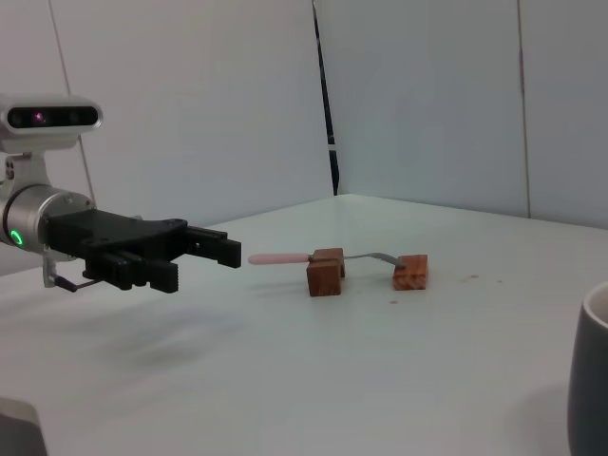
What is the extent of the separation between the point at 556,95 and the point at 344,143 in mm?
434

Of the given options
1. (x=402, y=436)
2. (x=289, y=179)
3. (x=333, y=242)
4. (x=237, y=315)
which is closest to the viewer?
(x=402, y=436)

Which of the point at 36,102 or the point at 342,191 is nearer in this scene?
the point at 36,102

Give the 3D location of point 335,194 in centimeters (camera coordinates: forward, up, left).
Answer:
(107.5, 6.5, -4.8)

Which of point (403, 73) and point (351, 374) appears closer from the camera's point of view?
point (351, 374)

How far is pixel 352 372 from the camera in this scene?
1.302 feet

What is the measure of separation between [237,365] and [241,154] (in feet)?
1.893

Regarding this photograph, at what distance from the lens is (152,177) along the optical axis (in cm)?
89.6

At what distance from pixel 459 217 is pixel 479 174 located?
0.208 ft

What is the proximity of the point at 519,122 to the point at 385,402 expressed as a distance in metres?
0.472

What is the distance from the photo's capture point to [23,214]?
17.97 inches

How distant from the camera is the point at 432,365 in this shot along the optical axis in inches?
15.54

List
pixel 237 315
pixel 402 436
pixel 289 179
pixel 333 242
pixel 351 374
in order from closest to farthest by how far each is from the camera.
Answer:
1. pixel 402 436
2. pixel 351 374
3. pixel 237 315
4. pixel 333 242
5. pixel 289 179

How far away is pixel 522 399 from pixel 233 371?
0.648 feet

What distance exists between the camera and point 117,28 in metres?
0.838

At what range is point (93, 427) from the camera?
0.371m

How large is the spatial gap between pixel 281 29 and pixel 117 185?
0.368m

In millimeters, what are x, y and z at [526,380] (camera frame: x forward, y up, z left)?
(361, -94, -134)

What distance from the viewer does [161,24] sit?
0.864 meters

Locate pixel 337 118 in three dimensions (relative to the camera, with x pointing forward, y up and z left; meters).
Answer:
(1.030, 0.198, -0.049)

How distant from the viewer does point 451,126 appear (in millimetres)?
802

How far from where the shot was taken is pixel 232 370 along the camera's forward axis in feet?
1.393

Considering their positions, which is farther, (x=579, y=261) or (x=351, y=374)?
(x=579, y=261)
